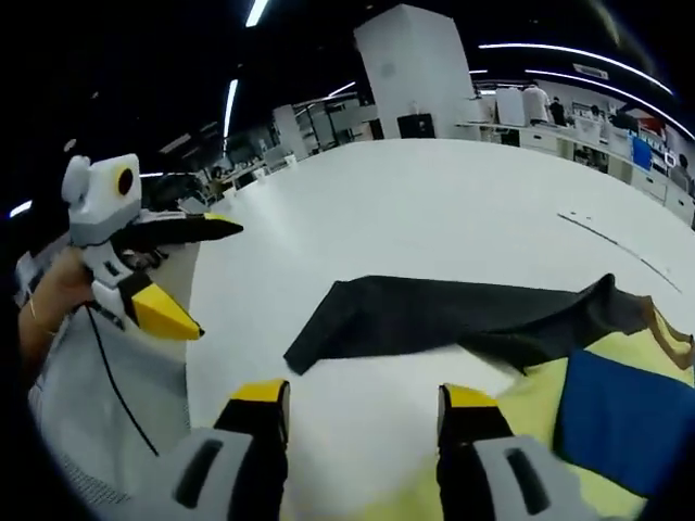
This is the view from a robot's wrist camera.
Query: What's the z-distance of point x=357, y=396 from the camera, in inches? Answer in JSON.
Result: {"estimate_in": 6.2}
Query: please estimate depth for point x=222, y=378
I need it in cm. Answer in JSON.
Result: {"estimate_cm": 19.6}
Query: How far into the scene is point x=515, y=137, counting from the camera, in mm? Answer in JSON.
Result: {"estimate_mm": 1712}
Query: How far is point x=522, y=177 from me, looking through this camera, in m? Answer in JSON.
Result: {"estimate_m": 0.384}
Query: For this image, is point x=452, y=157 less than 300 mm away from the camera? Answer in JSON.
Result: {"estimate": false}
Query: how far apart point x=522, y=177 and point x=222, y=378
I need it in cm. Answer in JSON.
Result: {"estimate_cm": 64.6}
